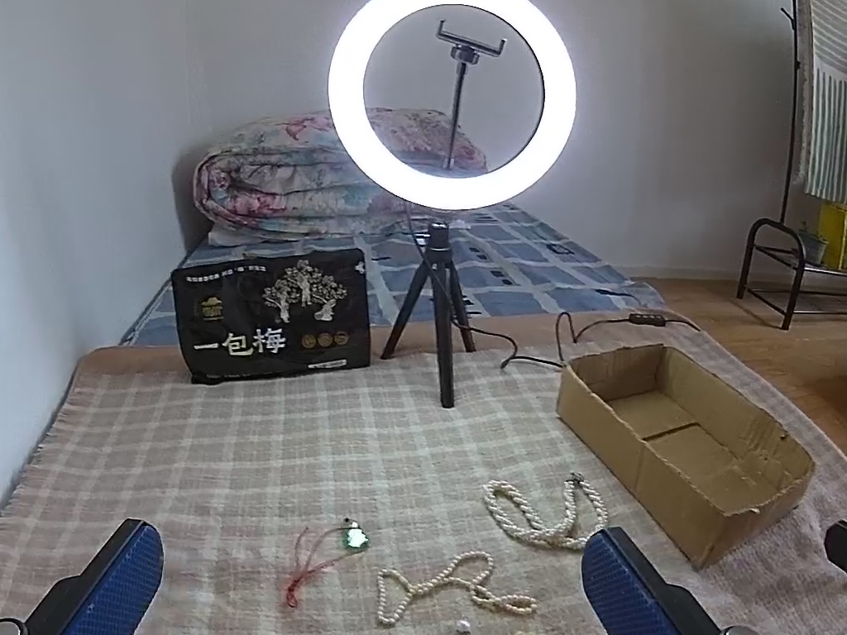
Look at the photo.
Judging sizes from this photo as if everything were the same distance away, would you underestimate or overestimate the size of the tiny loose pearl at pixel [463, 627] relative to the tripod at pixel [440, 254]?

overestimate

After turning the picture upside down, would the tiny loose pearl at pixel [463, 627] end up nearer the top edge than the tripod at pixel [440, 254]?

yes

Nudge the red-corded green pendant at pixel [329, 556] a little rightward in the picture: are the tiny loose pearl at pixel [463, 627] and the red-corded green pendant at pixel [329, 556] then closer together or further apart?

closer together

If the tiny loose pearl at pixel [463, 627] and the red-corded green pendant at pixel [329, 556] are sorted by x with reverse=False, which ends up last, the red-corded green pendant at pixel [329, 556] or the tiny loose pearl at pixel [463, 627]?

the tiny loose pearl

